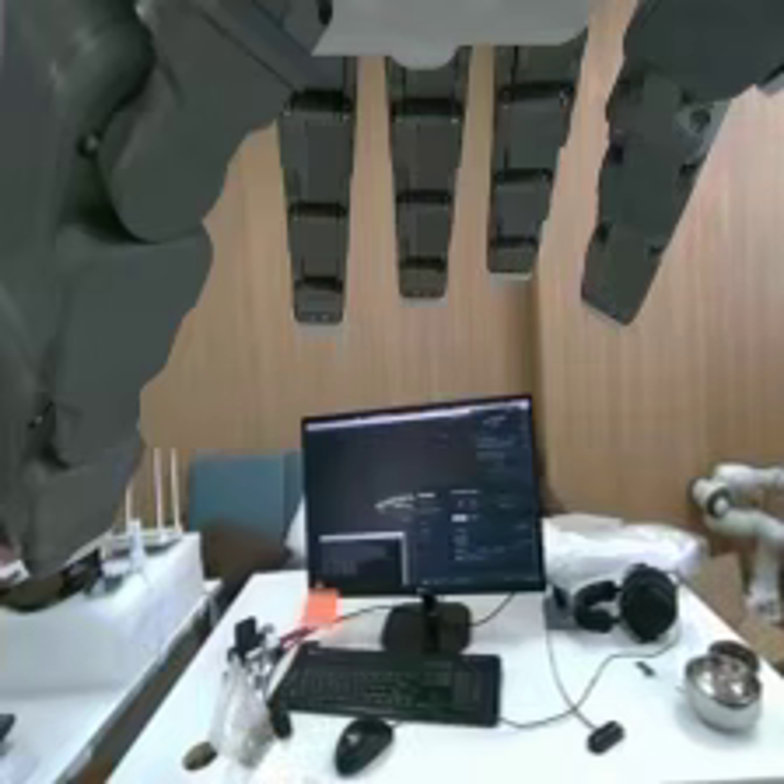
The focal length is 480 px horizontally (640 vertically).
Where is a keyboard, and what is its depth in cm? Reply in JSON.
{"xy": [397, 687], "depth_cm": 92.8}
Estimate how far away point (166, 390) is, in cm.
297.1
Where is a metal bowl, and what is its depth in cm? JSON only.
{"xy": [726, 691], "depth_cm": 78.5}
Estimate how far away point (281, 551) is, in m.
2.248
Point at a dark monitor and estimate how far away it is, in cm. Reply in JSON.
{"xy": [435, 498], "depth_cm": 109.0}
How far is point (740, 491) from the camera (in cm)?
248.7
